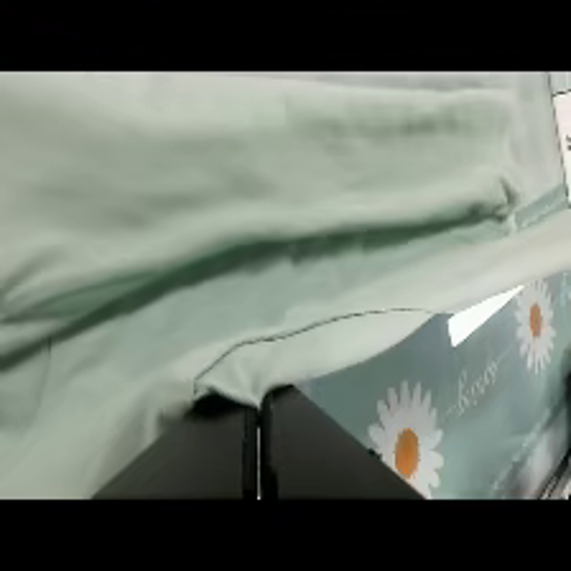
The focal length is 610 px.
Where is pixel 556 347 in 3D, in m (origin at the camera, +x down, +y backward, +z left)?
(0.066, -0.767, -0.365)

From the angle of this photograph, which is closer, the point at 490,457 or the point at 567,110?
the point at 490,457

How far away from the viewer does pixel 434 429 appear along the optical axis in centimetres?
54.2

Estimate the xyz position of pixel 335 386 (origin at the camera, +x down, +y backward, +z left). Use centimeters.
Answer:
(6.6, -44.7, -5.1)

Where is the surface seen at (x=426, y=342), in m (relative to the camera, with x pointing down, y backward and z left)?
(0.042, -0.543, -0.143)

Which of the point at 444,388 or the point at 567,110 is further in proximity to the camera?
the point at 567,110

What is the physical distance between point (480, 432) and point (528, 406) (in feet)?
0.403

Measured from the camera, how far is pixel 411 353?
0.524 m

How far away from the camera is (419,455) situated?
20.53 inches

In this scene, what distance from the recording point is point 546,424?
72.8 cm

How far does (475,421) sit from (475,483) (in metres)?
0.058

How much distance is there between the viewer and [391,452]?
49.2 cm

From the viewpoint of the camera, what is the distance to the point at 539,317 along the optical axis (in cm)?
73.0

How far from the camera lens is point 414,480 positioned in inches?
20.26

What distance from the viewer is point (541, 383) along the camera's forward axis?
0.725 meters

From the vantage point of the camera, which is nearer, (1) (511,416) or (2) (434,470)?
(2) (434,470)

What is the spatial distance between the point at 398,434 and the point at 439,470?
0.075m

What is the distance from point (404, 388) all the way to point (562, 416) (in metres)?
0.366

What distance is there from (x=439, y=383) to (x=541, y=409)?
0.241m

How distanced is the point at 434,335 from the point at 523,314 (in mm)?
201

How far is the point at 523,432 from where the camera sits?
67.8 cm
